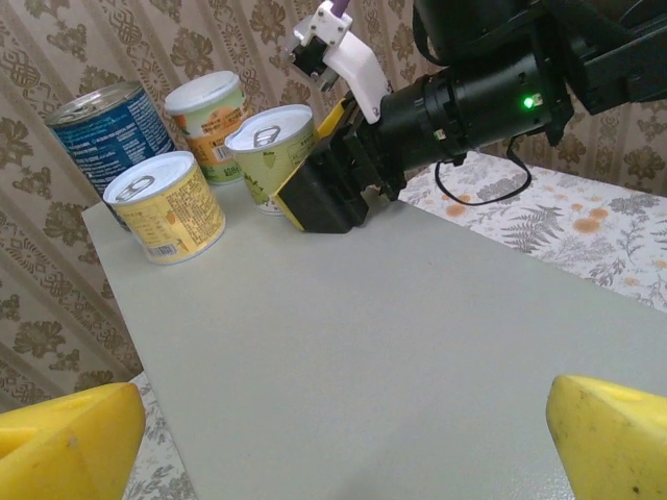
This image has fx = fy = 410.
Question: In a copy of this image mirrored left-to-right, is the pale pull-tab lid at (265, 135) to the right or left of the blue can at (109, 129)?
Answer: Left

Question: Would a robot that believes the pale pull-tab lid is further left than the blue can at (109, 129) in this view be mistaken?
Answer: Yes

